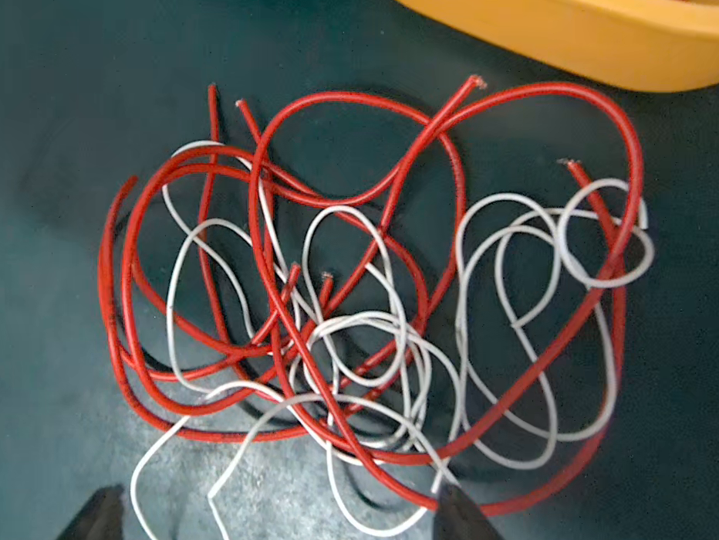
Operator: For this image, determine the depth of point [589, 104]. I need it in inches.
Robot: 7.5 inches.
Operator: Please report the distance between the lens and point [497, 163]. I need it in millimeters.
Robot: 193 millimeters.
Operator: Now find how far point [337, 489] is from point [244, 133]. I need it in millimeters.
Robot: 131 millimeters.
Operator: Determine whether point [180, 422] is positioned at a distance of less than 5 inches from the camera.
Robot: Nope.
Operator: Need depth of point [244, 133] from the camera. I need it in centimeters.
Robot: 20.8 centimeters.
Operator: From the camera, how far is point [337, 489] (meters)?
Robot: 0.190 meters.
